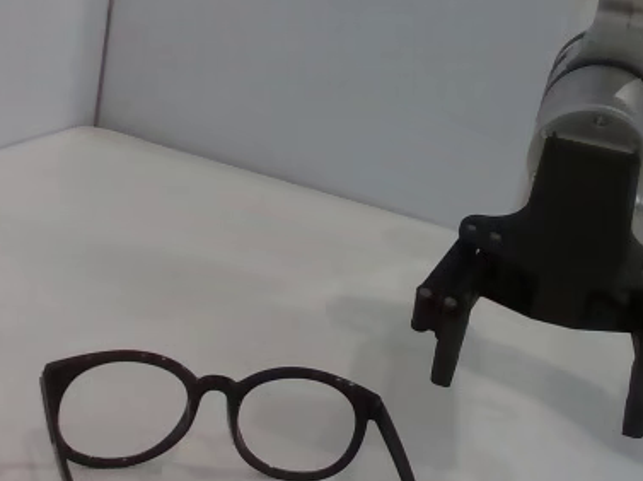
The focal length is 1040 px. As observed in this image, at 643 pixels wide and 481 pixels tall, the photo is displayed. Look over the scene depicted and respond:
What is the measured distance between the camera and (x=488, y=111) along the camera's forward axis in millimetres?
864

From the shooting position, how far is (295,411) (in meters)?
0.53

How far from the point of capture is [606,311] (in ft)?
1.49

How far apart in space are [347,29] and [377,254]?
0.21 meters

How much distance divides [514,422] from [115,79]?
1.788 ft

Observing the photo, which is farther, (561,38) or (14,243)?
(561,38)

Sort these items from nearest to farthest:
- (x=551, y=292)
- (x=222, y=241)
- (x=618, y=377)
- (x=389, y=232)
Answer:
(x=551, y=292) → (x=618, y=377) → (x=222, y=241) → (x=389, y=232)

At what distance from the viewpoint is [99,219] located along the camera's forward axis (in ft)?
2.43

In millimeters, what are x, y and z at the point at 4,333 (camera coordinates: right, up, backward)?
(-164, -49, -549)

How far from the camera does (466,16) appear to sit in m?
0.85

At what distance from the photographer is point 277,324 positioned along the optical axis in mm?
631

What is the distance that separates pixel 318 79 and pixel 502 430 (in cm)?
42.9

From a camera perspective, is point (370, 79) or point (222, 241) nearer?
point (222, 241)

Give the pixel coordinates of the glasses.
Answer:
(236, 425)

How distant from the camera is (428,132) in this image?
2.889 feet

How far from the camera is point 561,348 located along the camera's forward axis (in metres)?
0.69

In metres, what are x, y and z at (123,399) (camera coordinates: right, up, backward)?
(-0.096, -0.078, -0.508)

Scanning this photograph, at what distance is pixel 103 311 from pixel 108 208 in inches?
7.06
